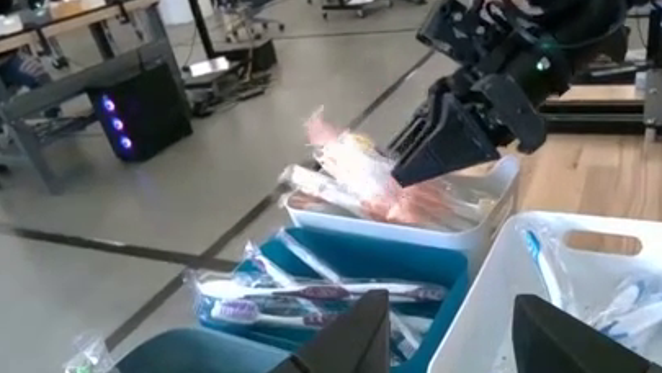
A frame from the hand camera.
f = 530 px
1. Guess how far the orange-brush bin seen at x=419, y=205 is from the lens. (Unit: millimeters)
492 mm
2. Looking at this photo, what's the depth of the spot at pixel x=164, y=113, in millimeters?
3612 mm
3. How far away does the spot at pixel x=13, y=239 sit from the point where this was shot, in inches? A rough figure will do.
116 in
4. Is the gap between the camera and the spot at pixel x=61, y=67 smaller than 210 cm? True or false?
false
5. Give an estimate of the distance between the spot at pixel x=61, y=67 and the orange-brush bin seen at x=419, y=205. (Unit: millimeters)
3710 mm
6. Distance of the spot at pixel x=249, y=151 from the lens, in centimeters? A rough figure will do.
333 cm
